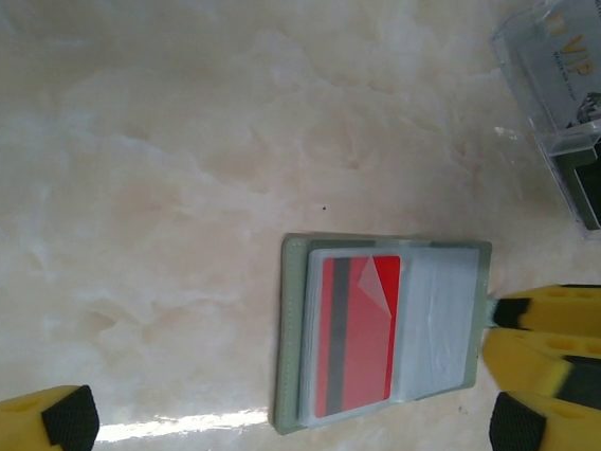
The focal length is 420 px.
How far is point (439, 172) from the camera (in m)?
0.256
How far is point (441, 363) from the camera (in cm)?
26.9
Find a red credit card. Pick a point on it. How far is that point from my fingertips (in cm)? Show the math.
Where the fingertips would meet: at (293, 409), depth ≈ 9.4 cm
Red credit card: at (359, 288), depth ≈ 22.3 cm
Forward = object depth - fingertip depth = 22.3 - 9.4 = 12.9 cm
Right of the fingertips ≈ 3.6 cm
Down from the fingertips ≈ -1.8 cm
Straight-line distance = sqrt(forward^2 + right^2 + down^2) = sqrt(12.9^2 + 3.6^2 + (-1.8)^2) = 13.5 cm
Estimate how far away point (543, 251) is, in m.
0.323
